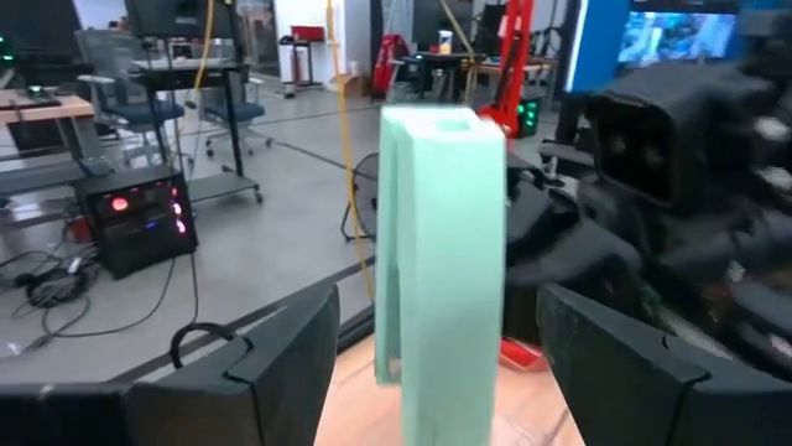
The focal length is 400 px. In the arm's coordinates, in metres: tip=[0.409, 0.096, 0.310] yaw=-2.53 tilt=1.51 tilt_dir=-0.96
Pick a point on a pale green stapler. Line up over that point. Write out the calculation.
Pale green stapler: pixel (439, 259)
Where the gripper would land: (430, 347)
Gap right in the picture ≈ 0.001 m
Gap up in the picture ≈ 0.008 m
Picture right, in the arm's axes = (cos(yaw), sin(yaw)) = (cos(-2.53), sin(-2.53)) = (-0.819, -0.574)
Picture up, in the arm's axes = (-sin(yaw), cos(yaw)) = (0.574, -0.819)
Move = gap right × picture right + gap up × picture up = 0.001 × (-0.819, -0.574) + 0.008 × (0.574, -0.819) = (0.004, -0.007) m
Target = tip + move = (0.409, 0.096) + (0.004, -0.007) = (0.413, 0.089) m
Length of the move = √(0.004² + (-0.007)²) = 0.008 m
Lined up before moving (within 0.02 m)? 0.008 < 0.02, so yes
